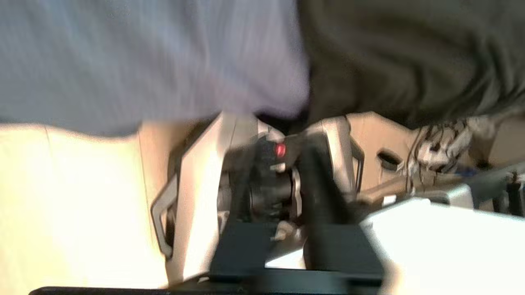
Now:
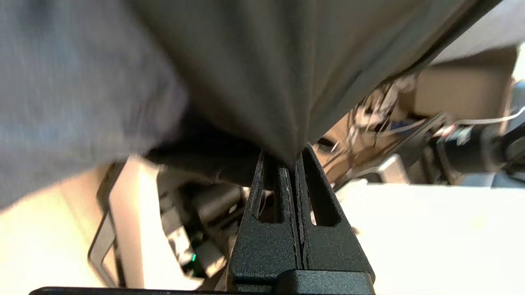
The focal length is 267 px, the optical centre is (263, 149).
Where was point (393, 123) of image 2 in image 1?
[459, 167]
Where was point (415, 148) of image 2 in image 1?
[490, 189]
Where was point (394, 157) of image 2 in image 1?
[465, 188]
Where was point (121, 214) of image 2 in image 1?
[185, 180]
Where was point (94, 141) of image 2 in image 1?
[225, 89]
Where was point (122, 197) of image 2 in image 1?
[191, 164]
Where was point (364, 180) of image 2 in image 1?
[427, 200]
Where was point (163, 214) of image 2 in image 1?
[220, 189]
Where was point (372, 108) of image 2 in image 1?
[439, 147]
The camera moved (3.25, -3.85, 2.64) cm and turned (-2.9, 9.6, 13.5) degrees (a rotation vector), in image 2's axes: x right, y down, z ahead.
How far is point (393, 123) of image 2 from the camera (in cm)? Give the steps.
Same point in image 1: (459, 167)
Lens distortion: small
With the camera's turn undone = (459, 167) rotated by (2.9, -9.6, -13.5) degrees = (395, 116)
Shift in y = 116 - 123 = -7 px, too small to triangulate
Depth by eye: about 127.6 cm
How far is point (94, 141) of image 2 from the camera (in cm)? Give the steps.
Same point in image 1: (225, 89)
Lens distortion: small
With the camera's turn undone = (225, 89) rotated by (2.9, -9.6, -13.5) degrees = (162, 88)
Shift in x = 162 - 94 = 68 px
Pixels from centre = 162 - 263 = -101 px
Depth = (focal length * move right - pixels from centre * move ahead) / shift = (267 * 3.25 - (-101) * 2.64) / 68 = (867.75 - (-266.64)) / 68 = 1134.39 / 68 = 16.7 cm
